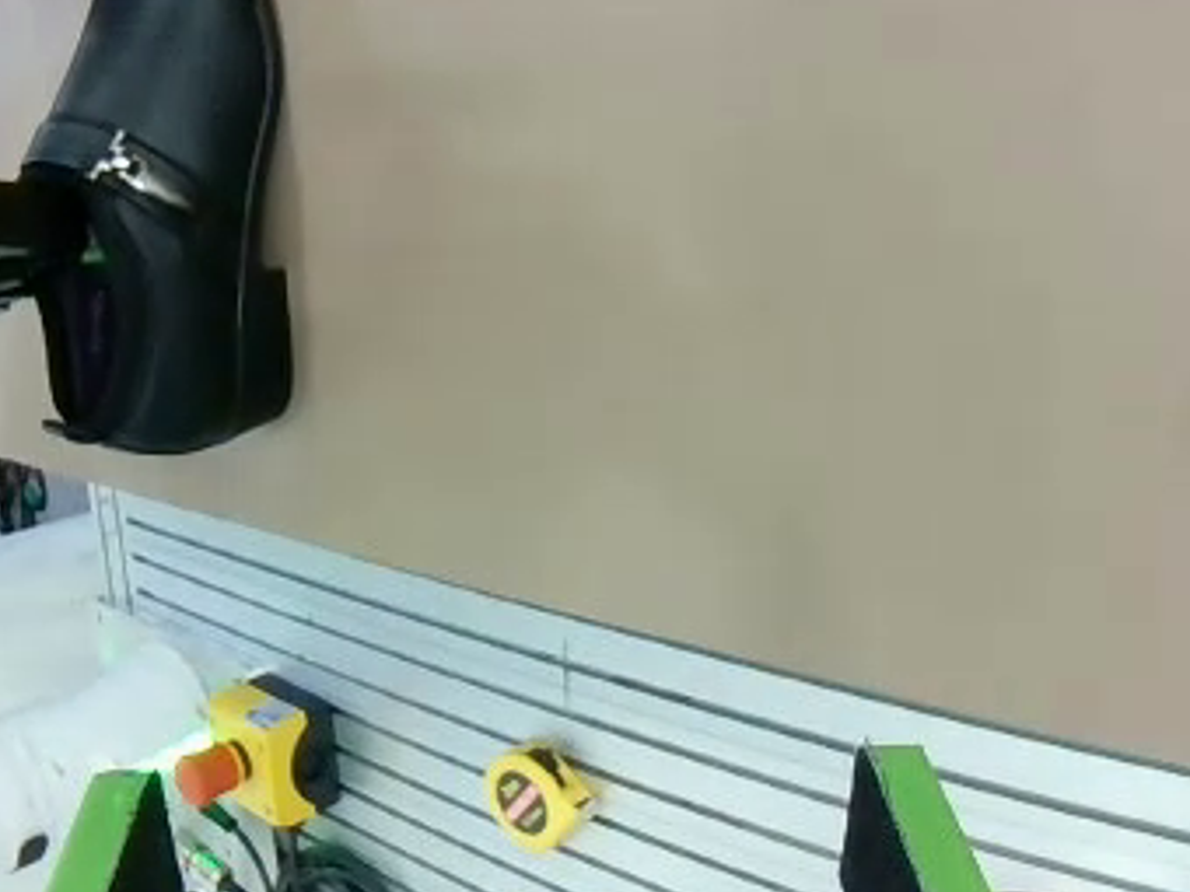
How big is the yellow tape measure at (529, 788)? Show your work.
Physical span ~ 6.1 cm
Endpoints: (498, 757), (575, 834)
Span in the image = sqrt((575 - 498)**2 + (834 - 757)**2) = 109 px
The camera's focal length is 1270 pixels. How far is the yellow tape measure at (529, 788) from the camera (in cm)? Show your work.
Depth = focal length * physical span / span in the image = 1270 * 6.1 / 109 = 71.1 cm
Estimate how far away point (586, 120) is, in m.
0.41
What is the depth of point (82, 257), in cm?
50.8
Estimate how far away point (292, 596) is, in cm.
84.7
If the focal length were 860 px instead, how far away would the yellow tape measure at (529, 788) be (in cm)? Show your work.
Depth = focal length * physical span / span in the image = 860 * 6.1 / 109 = 48.1 cm
